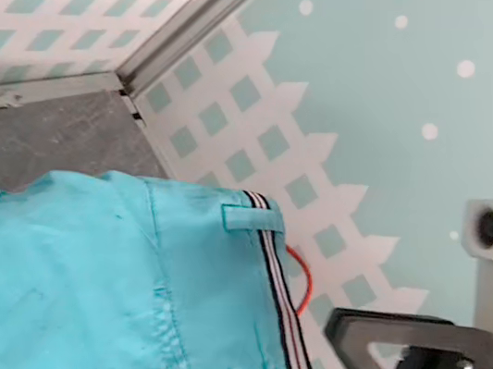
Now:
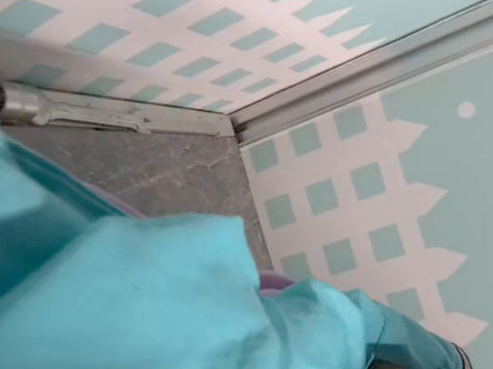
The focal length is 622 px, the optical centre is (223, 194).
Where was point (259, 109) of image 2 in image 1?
[139, 58]
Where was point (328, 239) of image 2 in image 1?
[227, 153]
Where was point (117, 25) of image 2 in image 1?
out of view
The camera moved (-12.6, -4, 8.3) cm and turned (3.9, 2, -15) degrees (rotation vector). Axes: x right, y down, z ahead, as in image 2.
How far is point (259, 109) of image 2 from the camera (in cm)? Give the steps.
Match in image 1: (139, 58)
Lens distortion: small, but non-square pixels can throw off triangulation
Estimated depth ≈ 64.6 cm
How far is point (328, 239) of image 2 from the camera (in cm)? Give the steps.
Match in image 1: (227, 153)
Lens distortion: small
With the camera's turn undone = (227, 153) rotated by (-3.9, -2, 15) degrees = (210, 195)
Disparity in x = 210 − 328 = -118 px
Pixels from centre = 210 − 223 = -13 px
Depth = (focal length × move right − pixels from centre × move ahead) / disparity = (622 × (-12.6) − (-13) × 8.3) / (-118) = (-7837.2 − (-107.9)) / (-118) = -7729.3 / (-118) = 65.5 cm
